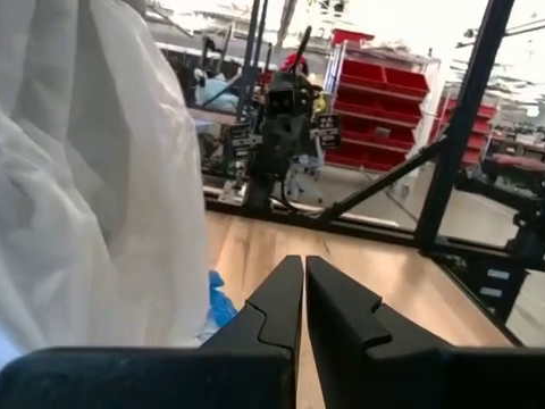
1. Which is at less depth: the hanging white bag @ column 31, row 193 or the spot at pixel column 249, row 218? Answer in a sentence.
Looking at the hanging white bag @ column 31, row 193 and the spot at pixel column 249, row 218, the camera sits closer to the hanging white bag @ column 31, row 193.
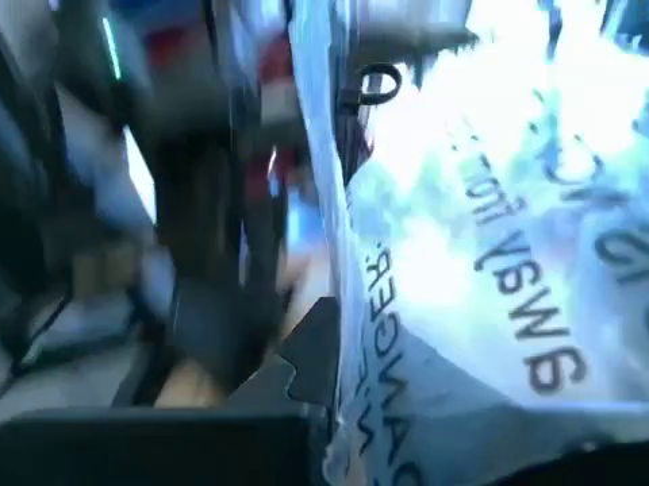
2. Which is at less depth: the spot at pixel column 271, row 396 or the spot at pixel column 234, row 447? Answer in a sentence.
Looking at the spot at pixel column 271, row 396 and the spot at pixel column 234, row 447, the camera sits closer to the spot at pixel column 234, row 447.
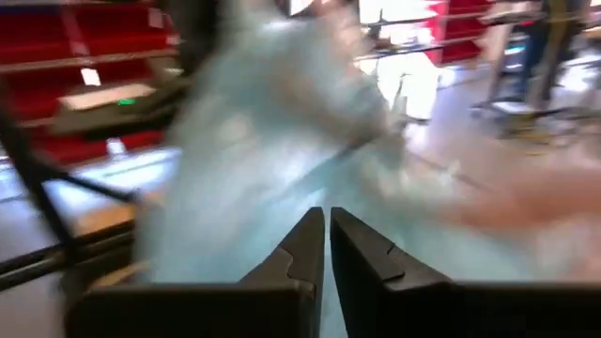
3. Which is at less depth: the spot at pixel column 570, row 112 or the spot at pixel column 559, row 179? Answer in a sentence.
Looking at the spot at pixel column 570, row 112 and the spot at pixel column 559, row 179, the camera sits closer to the spot at pixel column 559, row 179.
